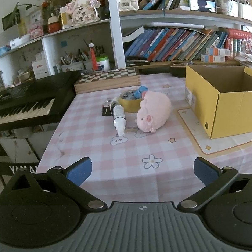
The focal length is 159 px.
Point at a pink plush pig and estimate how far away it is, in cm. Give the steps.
Location: (153, 113)
Edges: (139, 108), (169, 116)
Apparent span = sqrt((169 - 139)^2 + (116 - 108)^2) = 31 px
Real span: about 7.5 cm
Distance from the camera = focal length * real span / apparent span = 159 * 7.5 / 31 = 38.5 cm
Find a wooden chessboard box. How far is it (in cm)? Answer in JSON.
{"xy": [107, 79], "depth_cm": 62.3}
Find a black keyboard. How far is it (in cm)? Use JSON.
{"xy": [18, 105], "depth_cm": 57.9}
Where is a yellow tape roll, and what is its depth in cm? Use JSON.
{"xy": [129, 103], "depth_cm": 45.6}
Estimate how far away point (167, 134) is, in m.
0.375
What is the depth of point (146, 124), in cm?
35.9
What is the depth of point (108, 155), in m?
0.330
